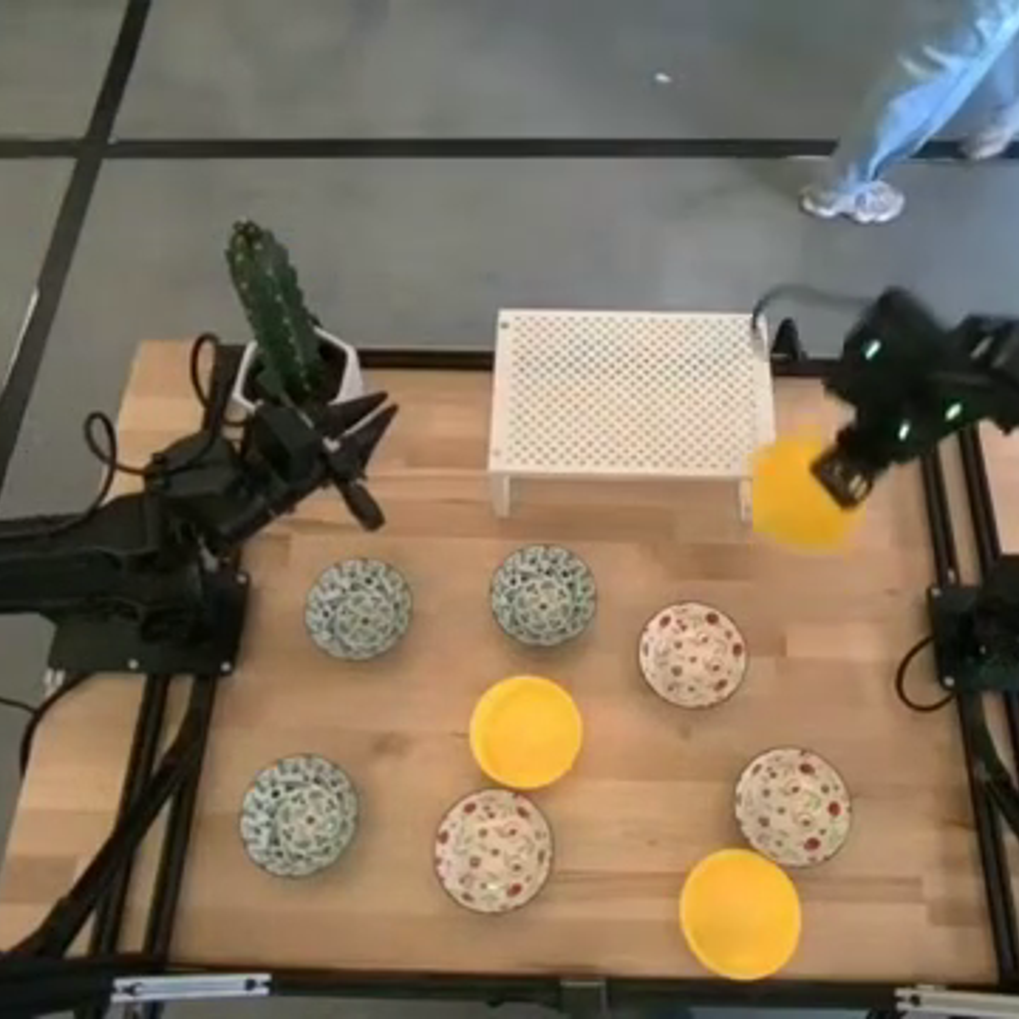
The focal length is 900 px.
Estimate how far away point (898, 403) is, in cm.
79.2
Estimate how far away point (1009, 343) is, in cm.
68.2
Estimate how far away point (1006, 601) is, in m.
0.902
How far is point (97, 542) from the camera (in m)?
0.797
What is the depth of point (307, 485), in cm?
84.8
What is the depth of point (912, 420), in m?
0.783
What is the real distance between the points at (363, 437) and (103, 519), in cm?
24.1
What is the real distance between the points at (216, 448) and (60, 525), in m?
0.167
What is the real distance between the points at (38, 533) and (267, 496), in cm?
19.3
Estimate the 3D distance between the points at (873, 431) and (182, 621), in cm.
71.4
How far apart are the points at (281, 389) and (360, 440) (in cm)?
8.9
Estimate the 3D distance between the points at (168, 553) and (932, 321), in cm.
68.3
